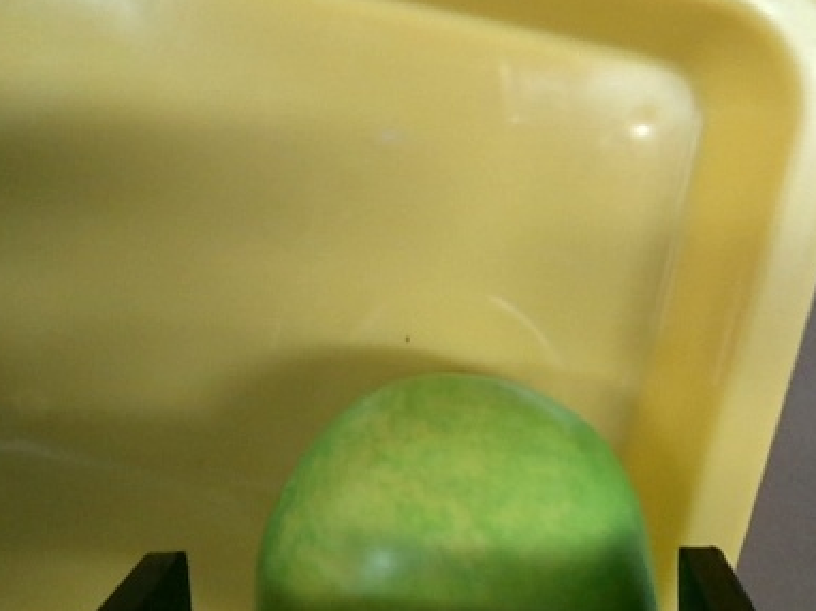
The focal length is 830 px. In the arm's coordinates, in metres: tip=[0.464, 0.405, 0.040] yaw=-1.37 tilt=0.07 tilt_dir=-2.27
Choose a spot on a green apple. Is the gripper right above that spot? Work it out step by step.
Green apple: pixel (458, 601)
Spot straight below the gripper: (435, 564)
Gap right in the picture ~ 0.004 m
Gap up in the picture ~ 0.008 m, ignoring height (the point only appears below the landing spot because of the viewpoint)
Picture right, in the arm's axes = (cos(yaw), sin(yaw)) = (cos(-1.37), sin(-1.37)) = (0.199, -0.980)
Picture up, in the arm's axes = (-sin(yaw), cos(yaw)) = (0.980, 0.199)
Move = gap right * picture right + gap up * picture up = 0.004 * (0.199, -0.980) + 0.008 * (0.980, 0.199) = (0.009, -0.002) m
Target = tip + move = (0.464, 0.405) + (0.009, -0.002) = (0.473, 0.403) m
Length of the move = sqrt(0.009**2 + (-0.002)**2) = 0.009 m
Lined up (within 0.02 m)? 0.009 < 0.02, so yes
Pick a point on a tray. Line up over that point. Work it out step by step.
Tray: pixel (221, 120)
Spot straight below the gripper: (435, 564)
Gap right in the picture ~ -0.045 m
Gap up in the picture ~ 0.088 m
Picture right, in the arm's axes = (cos(yaw), sin(yaw)) = (cos(-1.37), sin(-1.37)) = (0.199, -0.980)
Picture up, in the arm's axes = (-sin(yaw), cos(yaw)) = (0.980, 0.199)
Move = gap right * picture right + gap up * picture up = -0.045 * (0.199, -0.980) + 0.088 * (0.980, 0.199) = (0.077, 0.062) m
Target = tip + move = (0.464, 0.405) + (0.077, 0.062) = (0.541, 0.467) m
Length of the move = sqrt(0.077**2 + 0.062**2) = 0.099 m
Already lined up (within 0.02 m)? 0.099 >= 0.02, so no
